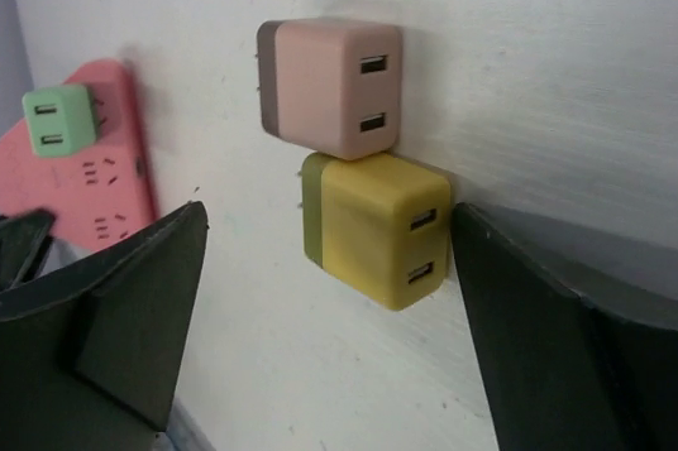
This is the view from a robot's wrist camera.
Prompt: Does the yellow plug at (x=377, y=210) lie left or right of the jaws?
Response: right

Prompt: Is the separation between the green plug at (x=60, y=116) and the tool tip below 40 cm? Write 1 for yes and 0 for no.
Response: 1

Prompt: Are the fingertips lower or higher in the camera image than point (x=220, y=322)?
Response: higher

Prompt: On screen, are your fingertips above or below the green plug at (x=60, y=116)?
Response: below

